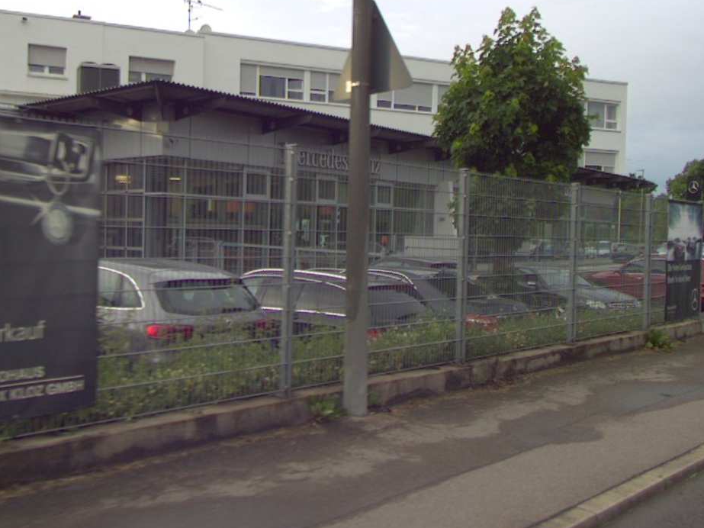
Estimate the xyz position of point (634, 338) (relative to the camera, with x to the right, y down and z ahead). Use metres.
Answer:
(3.68, 0.94, 11.00)

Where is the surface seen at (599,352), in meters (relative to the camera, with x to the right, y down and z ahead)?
(2.99, 1.05, 10.17)

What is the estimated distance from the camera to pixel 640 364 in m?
9.65

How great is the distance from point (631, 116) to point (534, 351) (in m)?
44.8

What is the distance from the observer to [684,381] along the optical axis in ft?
28.5

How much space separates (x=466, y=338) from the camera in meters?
7.92

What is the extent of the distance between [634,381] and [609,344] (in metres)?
1.79

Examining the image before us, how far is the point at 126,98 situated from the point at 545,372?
14.4 m

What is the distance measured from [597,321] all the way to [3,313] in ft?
27.4

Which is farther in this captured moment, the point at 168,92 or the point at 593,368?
the point at 168,92

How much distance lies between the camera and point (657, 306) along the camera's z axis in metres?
12.4

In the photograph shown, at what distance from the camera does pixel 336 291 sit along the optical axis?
631cm

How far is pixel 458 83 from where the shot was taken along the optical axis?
43.6 feet

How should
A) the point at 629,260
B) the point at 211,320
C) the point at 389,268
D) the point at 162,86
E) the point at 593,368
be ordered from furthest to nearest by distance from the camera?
the point at 162,86
the point at 629,260
the point at 593,368
the point at 389,268
the point at 211,320

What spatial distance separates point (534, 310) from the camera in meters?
9.83

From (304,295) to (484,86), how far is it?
25.7 ft

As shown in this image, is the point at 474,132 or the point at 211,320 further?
the point at 474,132

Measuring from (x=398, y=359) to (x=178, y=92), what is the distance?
44.9 feet

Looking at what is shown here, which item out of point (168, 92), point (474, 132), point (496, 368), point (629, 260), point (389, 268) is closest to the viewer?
point (389, 268)

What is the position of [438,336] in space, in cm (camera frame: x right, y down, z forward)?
(83, 69, 788)

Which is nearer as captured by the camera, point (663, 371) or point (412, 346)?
point (412, 346)

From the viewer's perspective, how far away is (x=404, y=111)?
4149 cm

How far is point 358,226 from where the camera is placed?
6057 mm
